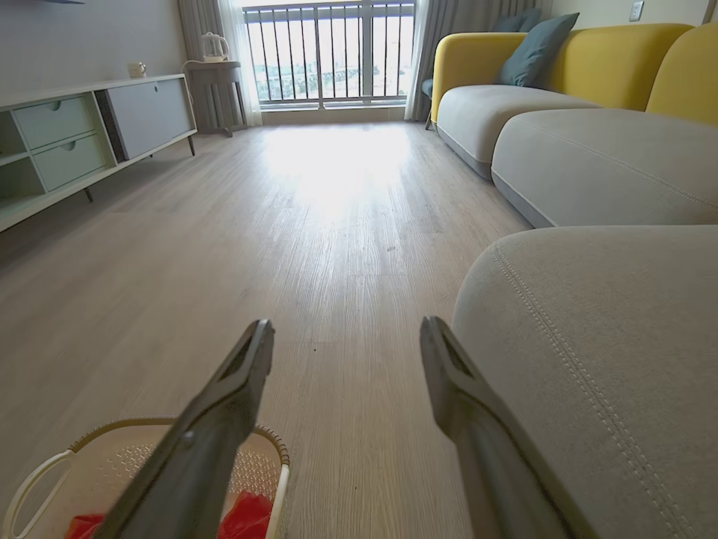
Camera distance of the point at x=701, y=266 (inches)? Format: JSON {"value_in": 15.3}
Depth-wise, which is further back, the point at x=215, y=85 or the point at x=131, y=389? Format: JSON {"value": "point at x=215, y=85"}
From where this photo was taken, how far away is the point at x=185, y=265 (inches)? Format: JSON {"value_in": 46.7}
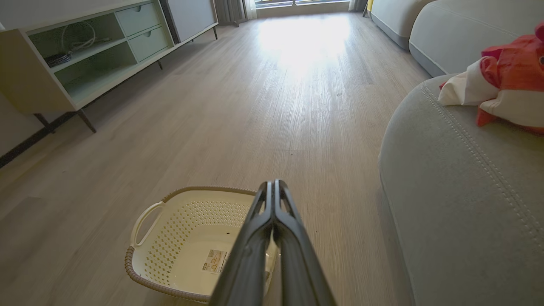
Camera distance of the point at x=367, y=133 (inches)? Format: JSON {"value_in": 33.2}
Depth-wise, which is further back, the point at x=111, y=166 or the point at x=216, y=111? Format: JSON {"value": "point at x=216, y=111"}
From where this photo was taken, how far away is the point at x=362, y=11 (inches)? Format: JSON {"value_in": 109.5}
